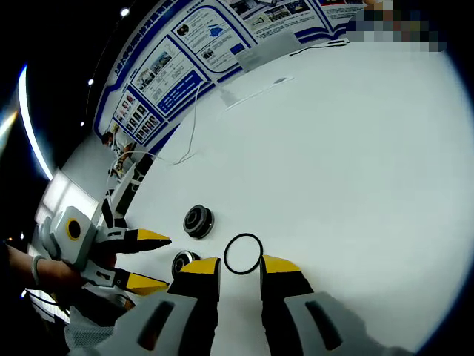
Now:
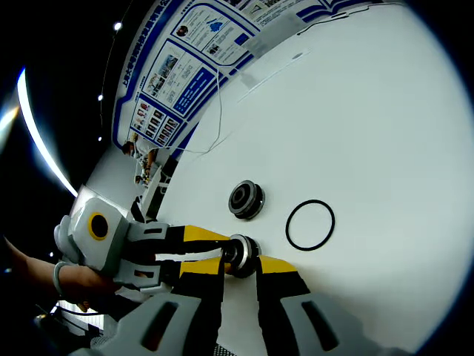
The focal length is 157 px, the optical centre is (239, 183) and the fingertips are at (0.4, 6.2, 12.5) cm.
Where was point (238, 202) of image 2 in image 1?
[190, 223]
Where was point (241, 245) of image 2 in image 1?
[188, 260]
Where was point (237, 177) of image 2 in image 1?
[196, 196]
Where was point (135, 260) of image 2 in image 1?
[98, 263]
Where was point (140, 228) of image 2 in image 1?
[104, 232]
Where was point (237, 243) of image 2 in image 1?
[185, 258]
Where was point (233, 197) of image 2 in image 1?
[187, 218]
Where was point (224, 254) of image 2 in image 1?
[174, 266]
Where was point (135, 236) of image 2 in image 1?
[101, 239]
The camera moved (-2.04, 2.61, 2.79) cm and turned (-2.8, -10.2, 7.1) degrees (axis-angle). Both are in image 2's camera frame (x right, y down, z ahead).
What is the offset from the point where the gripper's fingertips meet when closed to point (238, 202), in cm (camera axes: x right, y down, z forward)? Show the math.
Same point in image 1: (190, 223)
Lens distortion: too large to triangulate
Depth ~ 17.0 cm
Right of the camera = (x - centre x) * depth / focal length = (238 - 239) * 17.0 / 157 = -0.1 cm
Down from the camera = (y - centre y) * depth / focal length = (202 - 183) * 17.0 / 157 = 2.1 cm
From the fingertips = (right, down, depth) - fingertips = (-0.1, 2.1, 17.0) - (0.4, 6.2, 12.5) = (-0.5, -4.1, 4.5) cm
Would closing now pinch that exact spot? no
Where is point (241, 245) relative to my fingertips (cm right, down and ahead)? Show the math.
Same point in image 1: (188, 260)
Lens distortion: too large to triangulate
Depth ~ 13.6 cm
Right of the camera ~ 0.2 cm
Down from the camera ~ 5.7 cm
From the fingertips = (right, down, depth) - fingertips = (0.2, 5.7, 13.6) - (0.4, 6.2, 12.5) = (-0.2, -0.5, 1.1) cm
Would closing now pinch that exact spot? maybe
